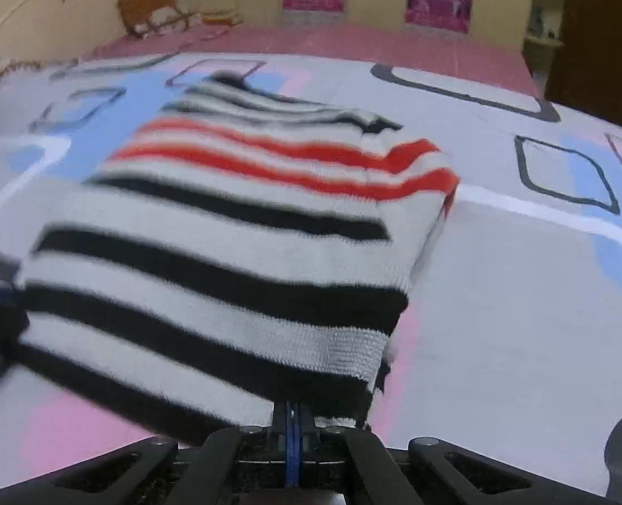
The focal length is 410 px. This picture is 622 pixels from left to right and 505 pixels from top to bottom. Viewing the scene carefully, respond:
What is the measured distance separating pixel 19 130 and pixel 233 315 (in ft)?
1.518

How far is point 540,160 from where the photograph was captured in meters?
0.356

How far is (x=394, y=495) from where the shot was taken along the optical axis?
6.2 centimetres

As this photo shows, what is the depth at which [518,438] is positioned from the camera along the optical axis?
0.156 meters

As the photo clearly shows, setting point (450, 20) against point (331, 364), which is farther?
point (450, 20)

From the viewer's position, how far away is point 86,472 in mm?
65

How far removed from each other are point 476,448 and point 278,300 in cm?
10.8

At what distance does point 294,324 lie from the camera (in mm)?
165

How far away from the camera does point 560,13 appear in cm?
209.1

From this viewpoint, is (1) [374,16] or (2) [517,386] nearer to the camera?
(2) [517,386]

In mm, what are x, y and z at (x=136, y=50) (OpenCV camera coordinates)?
(-740, -918, 1549)

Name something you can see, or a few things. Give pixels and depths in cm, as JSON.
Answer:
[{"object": "garment", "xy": [226, 238], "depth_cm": 19.6}, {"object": "curved headboard", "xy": [16, 11], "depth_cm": 106.5}]

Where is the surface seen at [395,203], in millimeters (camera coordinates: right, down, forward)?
(50, -30, 239)

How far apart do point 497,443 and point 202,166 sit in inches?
8.91

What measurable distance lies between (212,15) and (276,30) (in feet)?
2.501

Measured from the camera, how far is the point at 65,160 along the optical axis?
339mm

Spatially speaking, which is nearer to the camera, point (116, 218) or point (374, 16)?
point (116, 218)

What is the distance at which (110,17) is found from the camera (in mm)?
1581
